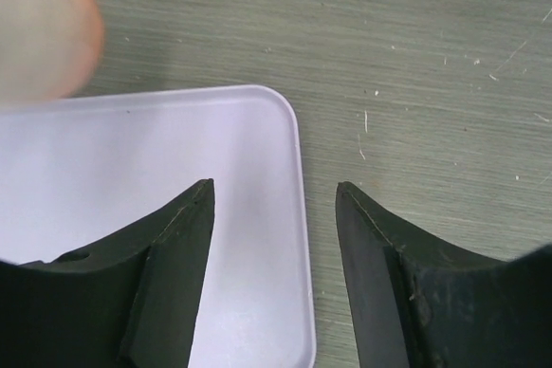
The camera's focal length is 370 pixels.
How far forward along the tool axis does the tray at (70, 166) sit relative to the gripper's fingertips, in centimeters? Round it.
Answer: 9 centimeters
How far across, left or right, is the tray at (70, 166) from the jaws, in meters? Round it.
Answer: Left by 0.16 meters
